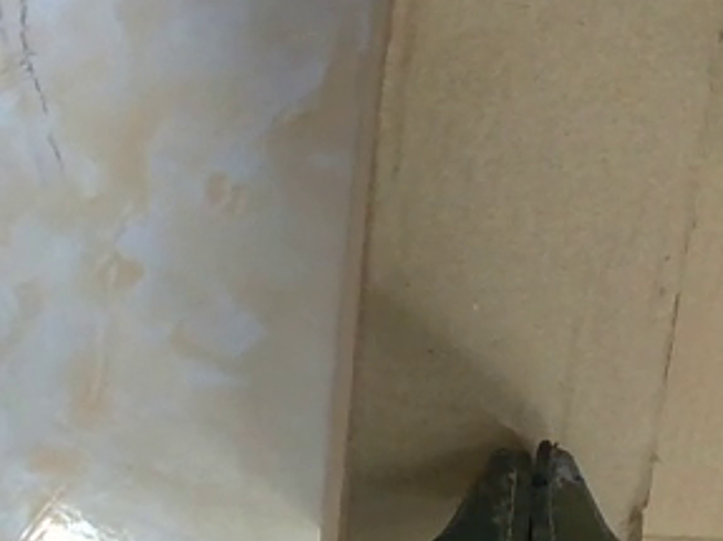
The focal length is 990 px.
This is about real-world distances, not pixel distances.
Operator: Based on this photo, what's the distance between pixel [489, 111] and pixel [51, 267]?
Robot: It's about 125 mm.
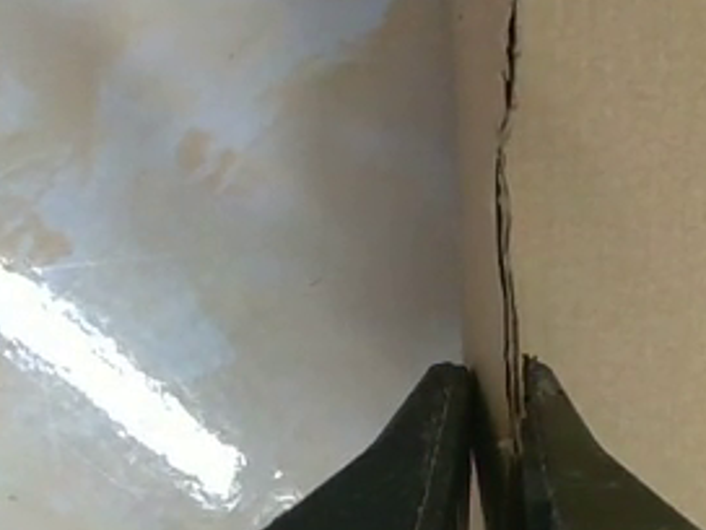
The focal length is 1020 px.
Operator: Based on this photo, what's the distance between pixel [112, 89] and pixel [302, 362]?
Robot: It's about 51 mm.
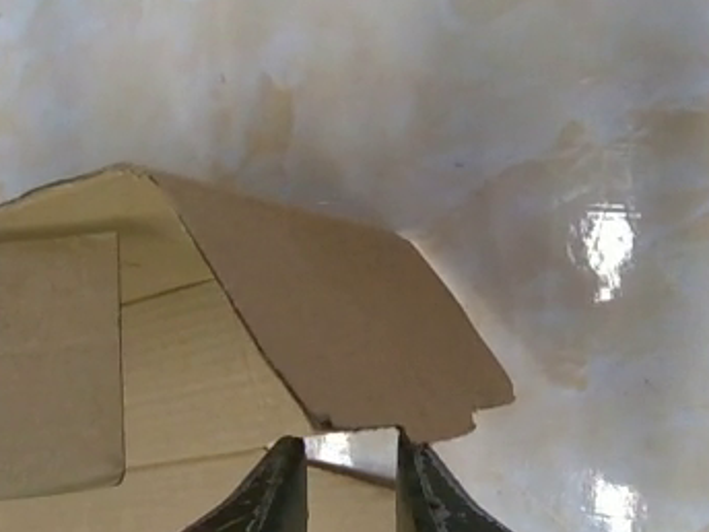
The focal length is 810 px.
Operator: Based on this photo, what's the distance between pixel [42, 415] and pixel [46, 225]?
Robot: It's about 33 mm.
